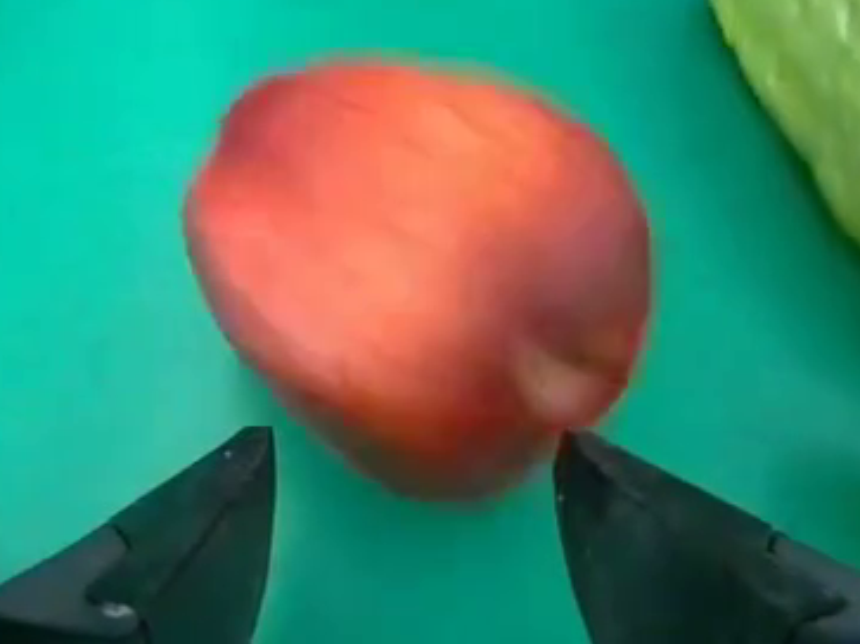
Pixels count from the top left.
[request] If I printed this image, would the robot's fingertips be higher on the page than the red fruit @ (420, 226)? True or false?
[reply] false
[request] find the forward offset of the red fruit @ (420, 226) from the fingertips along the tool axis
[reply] 12 mm
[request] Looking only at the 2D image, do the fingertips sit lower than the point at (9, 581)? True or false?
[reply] false
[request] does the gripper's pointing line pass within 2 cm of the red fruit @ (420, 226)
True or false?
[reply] false
